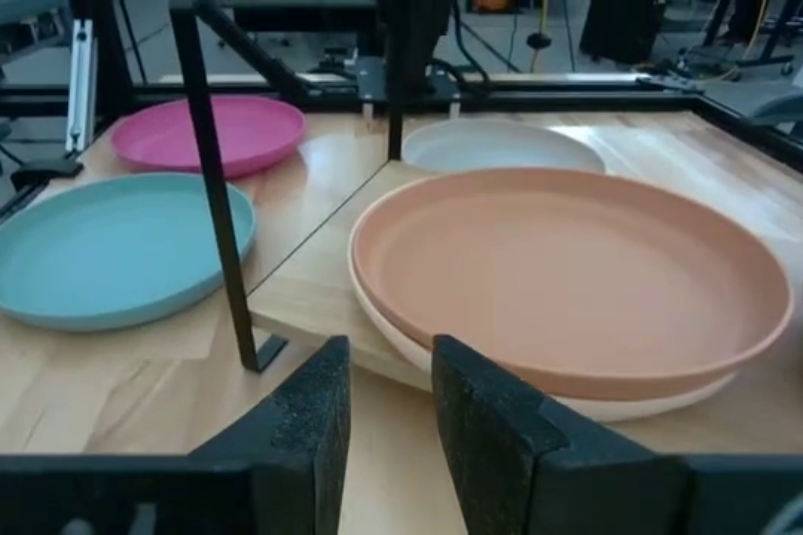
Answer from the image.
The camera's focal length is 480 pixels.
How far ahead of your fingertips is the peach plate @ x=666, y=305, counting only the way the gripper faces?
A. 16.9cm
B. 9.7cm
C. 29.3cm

B. 9.7cm

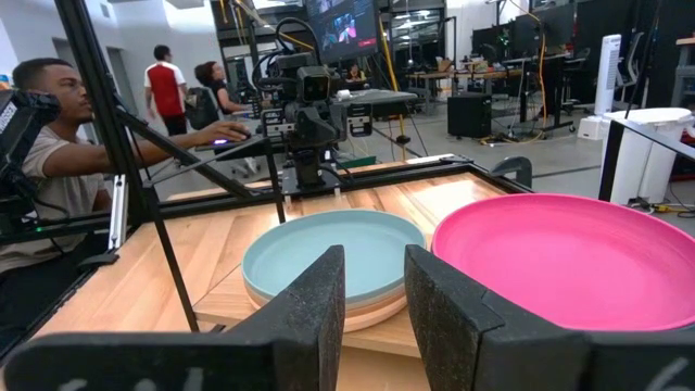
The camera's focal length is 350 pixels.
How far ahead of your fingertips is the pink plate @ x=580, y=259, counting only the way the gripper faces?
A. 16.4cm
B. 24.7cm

A. 16.4cm

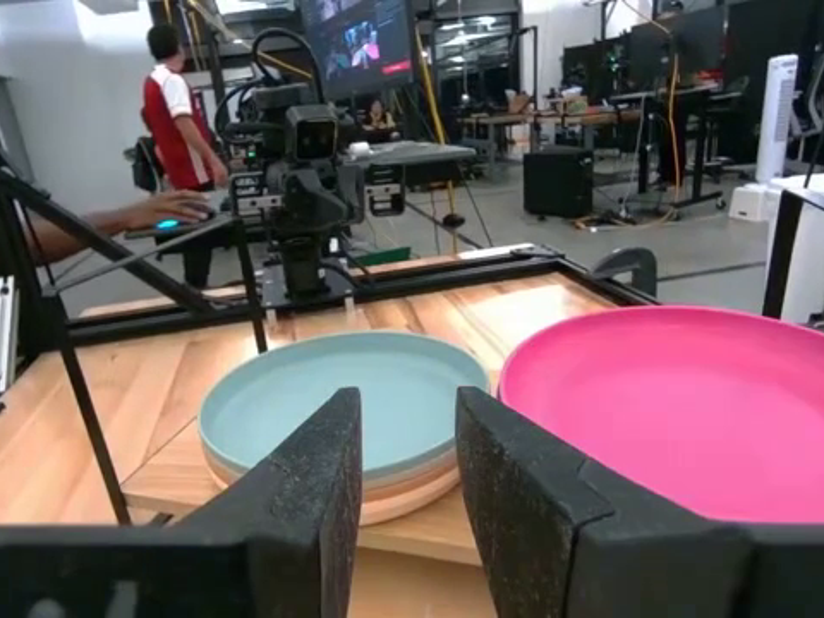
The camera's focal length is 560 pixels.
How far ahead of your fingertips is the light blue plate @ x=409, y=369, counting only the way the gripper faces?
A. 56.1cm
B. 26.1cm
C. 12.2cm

B. 26.1cm

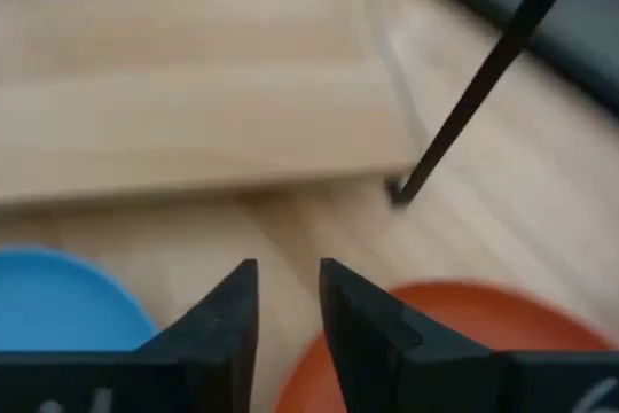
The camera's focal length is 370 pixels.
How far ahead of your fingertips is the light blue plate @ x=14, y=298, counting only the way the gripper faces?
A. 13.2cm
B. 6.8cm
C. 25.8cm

B. 6.8cm

